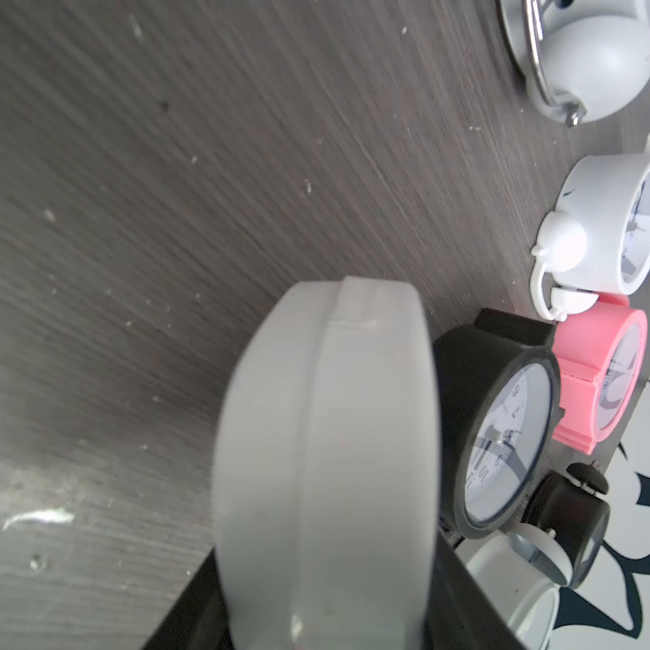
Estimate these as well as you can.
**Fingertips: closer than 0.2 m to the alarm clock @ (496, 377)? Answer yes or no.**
Yes

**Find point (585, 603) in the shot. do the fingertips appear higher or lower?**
Higher

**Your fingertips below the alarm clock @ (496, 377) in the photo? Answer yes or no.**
Yes

